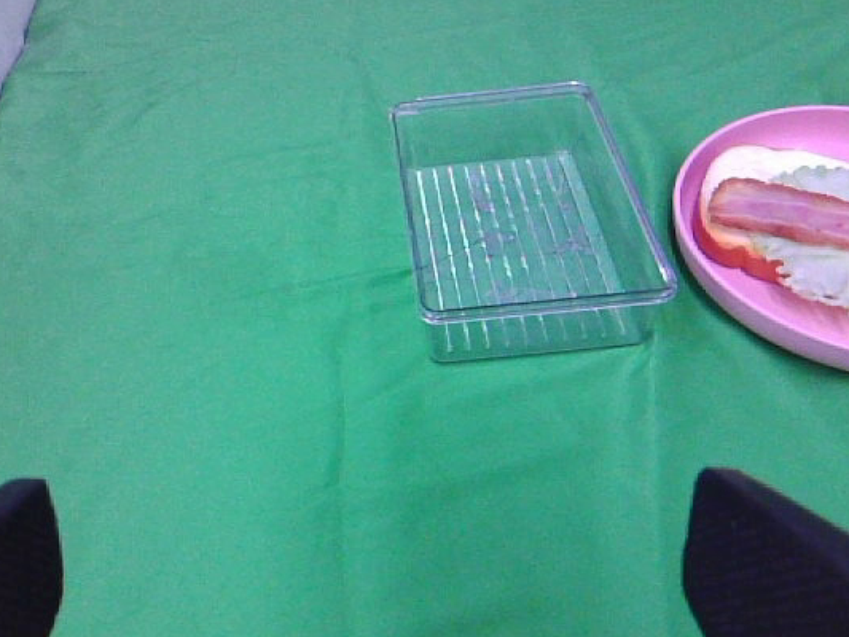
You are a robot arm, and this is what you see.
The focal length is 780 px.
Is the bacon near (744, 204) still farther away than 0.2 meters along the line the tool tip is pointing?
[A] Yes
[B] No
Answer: [A]
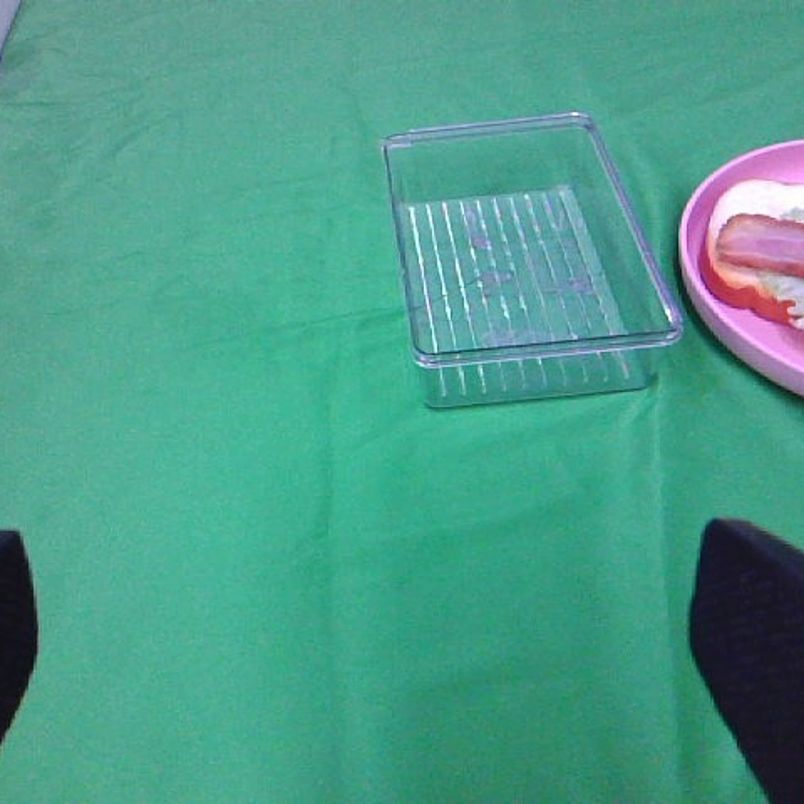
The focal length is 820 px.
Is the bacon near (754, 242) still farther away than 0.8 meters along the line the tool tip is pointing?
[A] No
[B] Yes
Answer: [A]
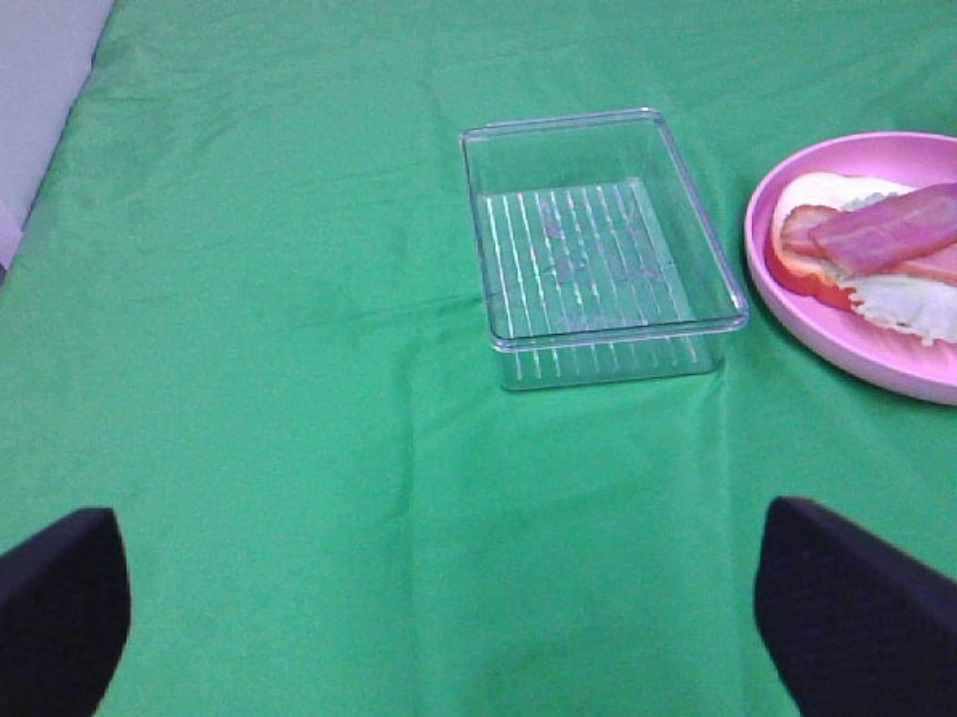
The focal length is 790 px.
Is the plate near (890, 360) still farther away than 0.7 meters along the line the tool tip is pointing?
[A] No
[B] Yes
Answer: [A]
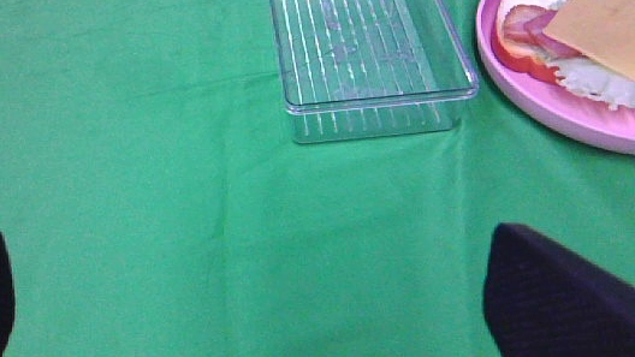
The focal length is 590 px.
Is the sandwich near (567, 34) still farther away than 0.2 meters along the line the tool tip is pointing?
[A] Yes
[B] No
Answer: [A]
